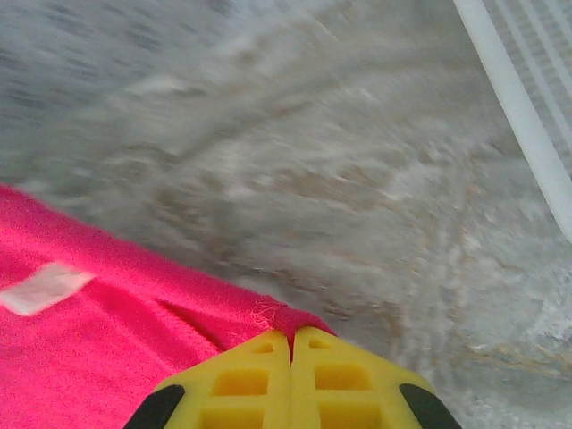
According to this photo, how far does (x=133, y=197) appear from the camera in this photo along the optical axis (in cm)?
43.6

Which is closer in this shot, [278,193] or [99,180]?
[278,193]

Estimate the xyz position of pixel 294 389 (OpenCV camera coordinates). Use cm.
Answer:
(0.1, 3.2, 6.3)

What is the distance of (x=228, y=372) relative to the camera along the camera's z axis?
7.1 cm

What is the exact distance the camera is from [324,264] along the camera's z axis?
1.061 ft

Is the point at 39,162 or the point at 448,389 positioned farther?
the point at 39,162

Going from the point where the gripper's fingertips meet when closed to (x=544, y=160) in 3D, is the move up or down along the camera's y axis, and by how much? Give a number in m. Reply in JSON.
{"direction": "up", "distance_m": 0.064}

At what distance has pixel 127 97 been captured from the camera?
19.10 inches

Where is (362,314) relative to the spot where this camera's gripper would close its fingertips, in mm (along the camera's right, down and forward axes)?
(64, 50, 208)

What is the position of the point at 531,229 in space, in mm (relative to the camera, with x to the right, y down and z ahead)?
(189, 11, 267)

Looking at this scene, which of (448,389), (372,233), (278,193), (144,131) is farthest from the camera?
(144,131)

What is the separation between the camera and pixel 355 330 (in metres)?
0.30

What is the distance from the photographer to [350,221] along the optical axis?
1.060 ft

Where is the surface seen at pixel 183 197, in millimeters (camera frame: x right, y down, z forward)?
(-120, -20, 406)

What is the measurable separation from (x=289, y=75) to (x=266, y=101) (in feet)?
0.12

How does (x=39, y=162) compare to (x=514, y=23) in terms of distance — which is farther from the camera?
(x=39, y=162)

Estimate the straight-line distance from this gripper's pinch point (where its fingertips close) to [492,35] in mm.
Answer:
221

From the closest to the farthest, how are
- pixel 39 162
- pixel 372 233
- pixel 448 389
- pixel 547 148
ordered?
pixel 547 148 → pixel 448 389 → pixel 372 233 → pixel 39 162

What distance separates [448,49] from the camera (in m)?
0.32

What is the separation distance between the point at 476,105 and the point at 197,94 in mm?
312

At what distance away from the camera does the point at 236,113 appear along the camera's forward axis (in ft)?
1.32

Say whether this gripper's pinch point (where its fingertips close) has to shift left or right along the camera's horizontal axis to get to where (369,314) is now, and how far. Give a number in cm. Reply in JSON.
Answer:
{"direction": "right", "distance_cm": 7.0}

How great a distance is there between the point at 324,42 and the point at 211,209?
0.727 feet

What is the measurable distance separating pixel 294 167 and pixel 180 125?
17.1cm

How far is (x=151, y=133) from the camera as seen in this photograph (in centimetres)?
45.0

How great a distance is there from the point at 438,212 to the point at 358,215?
0.222 ft

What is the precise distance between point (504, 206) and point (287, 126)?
0.22 metres
